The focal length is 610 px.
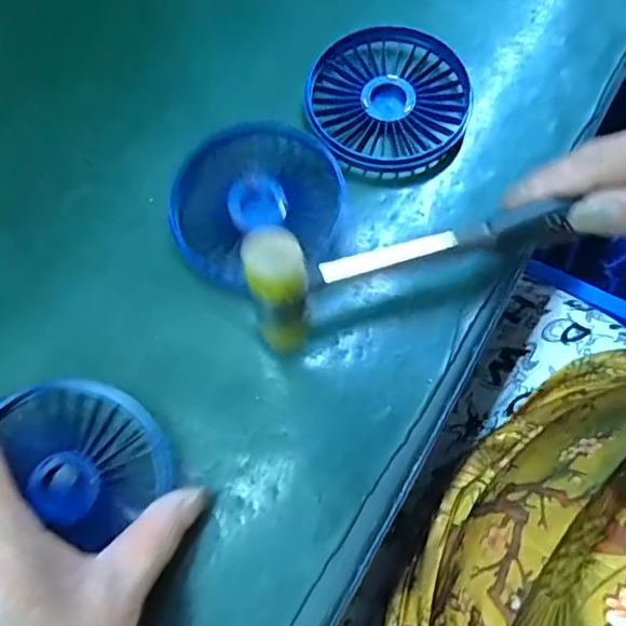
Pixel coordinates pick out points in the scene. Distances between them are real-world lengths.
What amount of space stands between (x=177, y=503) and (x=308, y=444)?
0.064 meters

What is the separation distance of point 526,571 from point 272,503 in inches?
4.89

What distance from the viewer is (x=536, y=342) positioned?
1.666 feet

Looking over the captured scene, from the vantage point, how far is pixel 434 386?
285mm

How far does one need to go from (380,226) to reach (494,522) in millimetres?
164

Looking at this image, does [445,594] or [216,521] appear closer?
[216,521]

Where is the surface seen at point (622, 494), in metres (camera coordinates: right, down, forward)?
(0.119, 0.070, 0.235)

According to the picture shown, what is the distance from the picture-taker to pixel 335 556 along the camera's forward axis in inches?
10.30

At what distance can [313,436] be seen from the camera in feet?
0.914

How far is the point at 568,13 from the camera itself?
35.0 centimetres

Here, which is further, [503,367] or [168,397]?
[503,367]

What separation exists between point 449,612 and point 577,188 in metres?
0.217

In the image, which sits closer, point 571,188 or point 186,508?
point 186,508

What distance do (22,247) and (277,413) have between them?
0.516 ft

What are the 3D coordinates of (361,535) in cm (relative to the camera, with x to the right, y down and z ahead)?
(2.1, 9.7, 26.5)

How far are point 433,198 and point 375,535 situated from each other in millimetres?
168

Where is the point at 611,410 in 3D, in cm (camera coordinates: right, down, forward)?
(16.0, 5.2, 32.7)

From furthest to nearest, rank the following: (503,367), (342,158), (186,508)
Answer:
(503,367)
(342,158)
(186,508)

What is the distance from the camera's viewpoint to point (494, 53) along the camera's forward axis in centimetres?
34.3

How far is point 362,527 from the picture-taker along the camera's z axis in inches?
10.49

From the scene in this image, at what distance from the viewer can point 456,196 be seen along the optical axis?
0.314m

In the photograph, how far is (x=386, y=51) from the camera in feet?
1.143

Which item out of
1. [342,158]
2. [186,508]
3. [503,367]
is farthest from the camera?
[503,367]
